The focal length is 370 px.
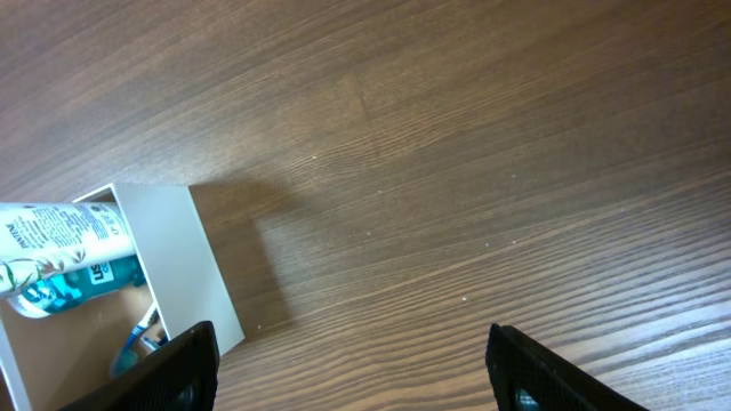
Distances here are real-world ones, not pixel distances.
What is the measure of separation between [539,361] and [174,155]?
43.9 centimetres

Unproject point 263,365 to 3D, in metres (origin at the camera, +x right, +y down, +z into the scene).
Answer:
(-0.109, 0.178, 0.407)

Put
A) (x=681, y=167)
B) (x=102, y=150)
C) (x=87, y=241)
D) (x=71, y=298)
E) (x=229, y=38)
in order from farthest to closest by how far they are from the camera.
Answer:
(x=102, y=150) > (x=229, y=38) > (x=681, y=167) > (x=71, y=298) > (x=87, y=241)

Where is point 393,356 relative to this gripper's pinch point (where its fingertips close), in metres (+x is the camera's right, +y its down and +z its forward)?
(0.032, 0.122, 0.286)

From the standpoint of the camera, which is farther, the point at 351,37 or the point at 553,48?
the point at 351,37

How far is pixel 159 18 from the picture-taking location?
423mm

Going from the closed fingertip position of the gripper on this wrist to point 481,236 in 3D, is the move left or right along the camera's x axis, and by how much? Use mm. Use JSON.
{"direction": "right", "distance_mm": 117}

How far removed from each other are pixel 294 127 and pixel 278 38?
0.098 meters

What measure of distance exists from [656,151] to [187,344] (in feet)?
1.327

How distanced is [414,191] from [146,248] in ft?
0.830

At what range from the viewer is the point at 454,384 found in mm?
370

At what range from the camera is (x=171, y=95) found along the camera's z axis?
0.422 m

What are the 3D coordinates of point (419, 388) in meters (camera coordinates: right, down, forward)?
(0.059, 0.188, 0.377)

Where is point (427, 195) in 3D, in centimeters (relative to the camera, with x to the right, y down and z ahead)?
(6.6, -0.9, 37.1)

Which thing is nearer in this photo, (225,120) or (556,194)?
(556,194)

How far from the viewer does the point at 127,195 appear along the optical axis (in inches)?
12.98

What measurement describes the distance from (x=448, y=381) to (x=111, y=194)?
1.210 feet

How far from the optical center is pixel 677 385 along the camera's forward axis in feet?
1.096

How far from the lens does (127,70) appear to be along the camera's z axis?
0.432m

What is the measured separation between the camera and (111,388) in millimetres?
60

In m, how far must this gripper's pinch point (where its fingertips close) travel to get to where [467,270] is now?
0.292

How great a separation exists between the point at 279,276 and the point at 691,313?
0.393 metres

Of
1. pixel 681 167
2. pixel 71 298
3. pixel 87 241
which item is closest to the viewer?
pixel 87 241

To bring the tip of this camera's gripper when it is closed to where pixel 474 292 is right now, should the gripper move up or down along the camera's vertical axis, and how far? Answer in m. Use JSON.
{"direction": "down", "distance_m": 0.052}

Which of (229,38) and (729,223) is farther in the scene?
(229,38)

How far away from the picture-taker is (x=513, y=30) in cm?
35.4

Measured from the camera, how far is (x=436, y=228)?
370 mm
